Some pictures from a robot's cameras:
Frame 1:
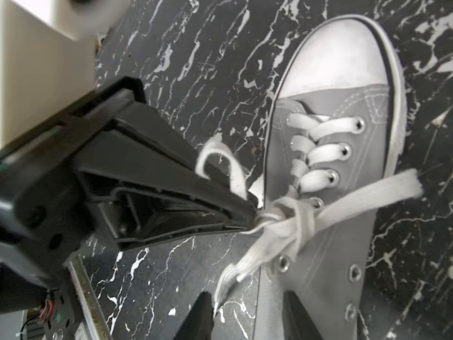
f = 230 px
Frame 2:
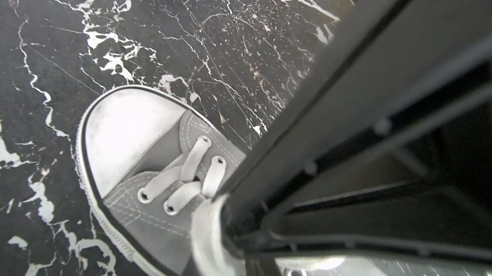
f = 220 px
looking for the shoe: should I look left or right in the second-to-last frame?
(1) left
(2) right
(2)
